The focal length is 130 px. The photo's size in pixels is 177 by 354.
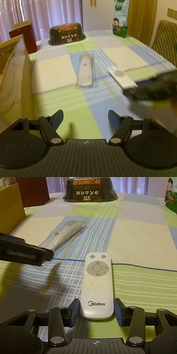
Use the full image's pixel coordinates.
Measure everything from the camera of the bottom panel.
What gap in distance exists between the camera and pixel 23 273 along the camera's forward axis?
0.222 metres

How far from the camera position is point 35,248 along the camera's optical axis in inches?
5.64

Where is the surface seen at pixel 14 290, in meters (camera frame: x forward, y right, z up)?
(0.195, -0.122, -0.041)

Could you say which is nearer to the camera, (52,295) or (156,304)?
(156,304)

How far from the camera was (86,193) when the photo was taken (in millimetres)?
431

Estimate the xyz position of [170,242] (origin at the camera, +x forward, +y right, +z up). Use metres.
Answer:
(0.255, 0.181, 0.053)

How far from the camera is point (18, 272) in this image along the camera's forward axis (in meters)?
0.225

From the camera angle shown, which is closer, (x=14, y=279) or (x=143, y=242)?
(x=14, y=279)

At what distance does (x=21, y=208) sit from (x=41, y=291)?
13.18 inches

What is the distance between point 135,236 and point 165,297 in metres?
0.154

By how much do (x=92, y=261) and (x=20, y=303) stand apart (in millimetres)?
125

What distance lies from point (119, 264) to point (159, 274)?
0.070 meters

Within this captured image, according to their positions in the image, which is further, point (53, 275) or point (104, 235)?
point (104, 235)

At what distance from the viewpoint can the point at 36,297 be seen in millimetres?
184

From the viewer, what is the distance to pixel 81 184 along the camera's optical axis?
1.356 ft

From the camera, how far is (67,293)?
18.6 cm

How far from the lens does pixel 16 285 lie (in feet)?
0.666

